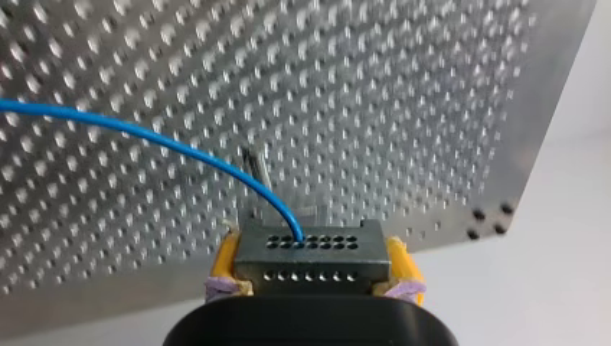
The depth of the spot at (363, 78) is 11.9 inches.
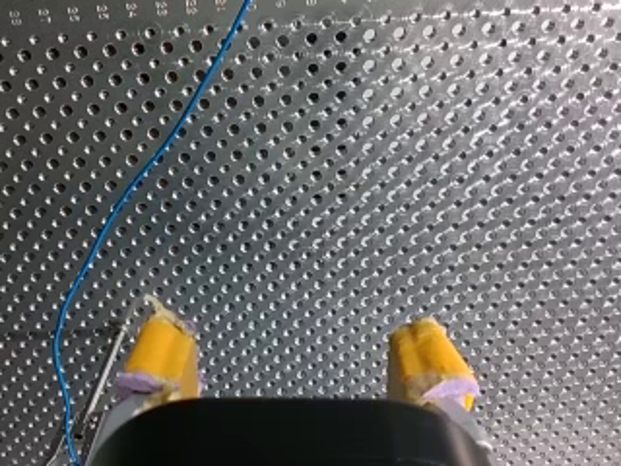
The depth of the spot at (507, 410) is 22.8 inches.
